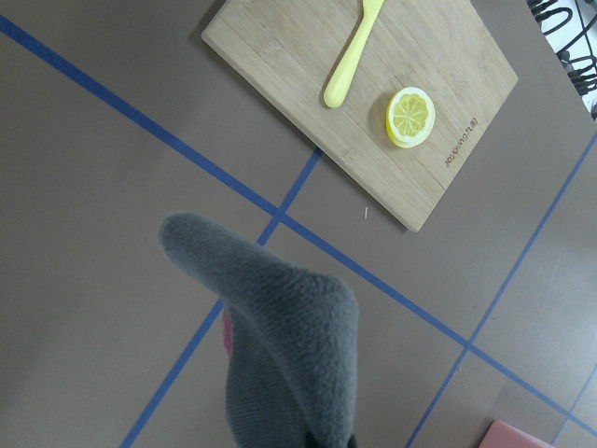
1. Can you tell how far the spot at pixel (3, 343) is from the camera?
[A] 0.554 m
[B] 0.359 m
[B] 0.359 m
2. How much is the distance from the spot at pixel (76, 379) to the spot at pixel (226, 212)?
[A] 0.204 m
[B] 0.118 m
[A] 0.204 m
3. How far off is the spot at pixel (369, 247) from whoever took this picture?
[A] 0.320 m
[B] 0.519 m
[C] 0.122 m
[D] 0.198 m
[B] 0.519 m
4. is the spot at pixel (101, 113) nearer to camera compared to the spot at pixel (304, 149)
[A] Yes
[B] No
[A] Yes
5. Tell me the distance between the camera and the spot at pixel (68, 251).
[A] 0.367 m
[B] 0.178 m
[A] 0.367 m
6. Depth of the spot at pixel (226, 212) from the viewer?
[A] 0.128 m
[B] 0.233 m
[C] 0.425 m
[C] 0.425 m
